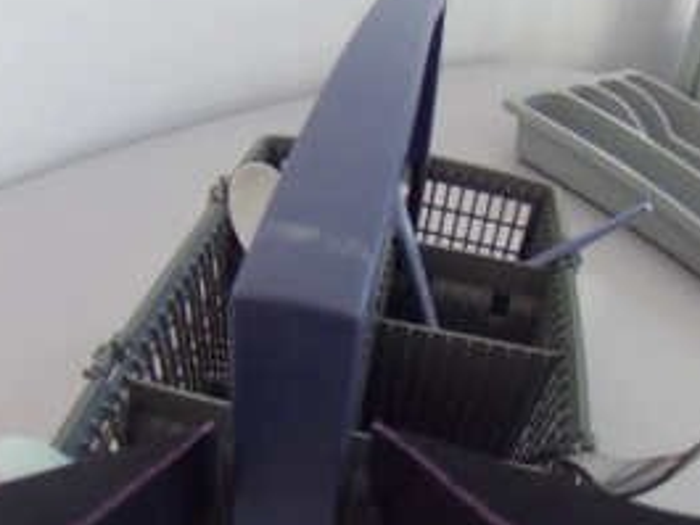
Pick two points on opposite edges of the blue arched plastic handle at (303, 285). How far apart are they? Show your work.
Actual size ≈ 1.6 cm
Edge pixels: (241, 269), (371, 304)
Size in the image = √((371 - 241)² + (304 - 269)²) = 135 px
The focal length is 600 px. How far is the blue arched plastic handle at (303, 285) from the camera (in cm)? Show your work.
Depth = focal length · actual size / size in the image = 600 · 1.6 / 135 = 7.1 cm
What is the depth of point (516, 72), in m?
0.722
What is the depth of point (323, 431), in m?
0.080
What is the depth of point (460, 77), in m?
0.687
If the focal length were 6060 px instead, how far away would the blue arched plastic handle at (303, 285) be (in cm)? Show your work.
Depth = focal length · actual size / size in the image = 6060 · 1.6 / 135 = 71.8 cm
